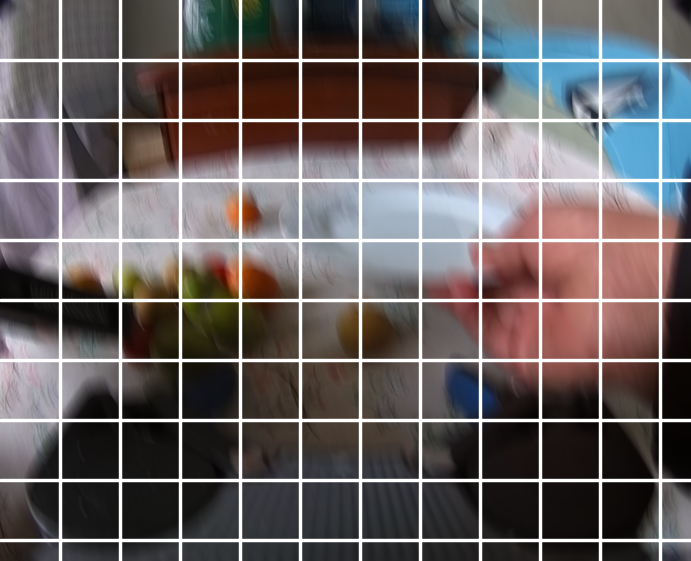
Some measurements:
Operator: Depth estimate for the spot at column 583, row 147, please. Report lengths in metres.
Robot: approximately 0.227 metres
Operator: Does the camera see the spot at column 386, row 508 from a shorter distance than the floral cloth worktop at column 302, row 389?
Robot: yes
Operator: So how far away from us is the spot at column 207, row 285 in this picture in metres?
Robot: approximately 0.172 metres
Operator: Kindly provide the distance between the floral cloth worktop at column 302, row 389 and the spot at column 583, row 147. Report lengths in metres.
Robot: approximately 0.329 metres
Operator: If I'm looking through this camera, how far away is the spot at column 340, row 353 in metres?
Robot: approximately 0.166 metres
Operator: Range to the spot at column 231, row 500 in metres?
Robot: approximately 0.044 metres
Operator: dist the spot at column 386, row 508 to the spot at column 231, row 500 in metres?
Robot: approximately 0.026 metres
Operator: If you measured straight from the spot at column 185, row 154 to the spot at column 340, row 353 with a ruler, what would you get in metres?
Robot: approximately 0.372 metres
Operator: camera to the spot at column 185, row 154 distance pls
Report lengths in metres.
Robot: approximately 0.377 metres
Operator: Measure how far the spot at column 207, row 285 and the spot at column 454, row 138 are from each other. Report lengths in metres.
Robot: approximately 0.400 metres
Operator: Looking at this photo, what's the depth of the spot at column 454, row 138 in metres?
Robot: approximately 0.408 metres
